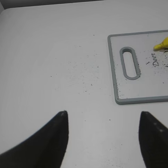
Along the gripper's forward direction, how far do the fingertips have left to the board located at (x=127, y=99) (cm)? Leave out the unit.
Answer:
23.0
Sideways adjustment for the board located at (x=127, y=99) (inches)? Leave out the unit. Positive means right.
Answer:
2.2
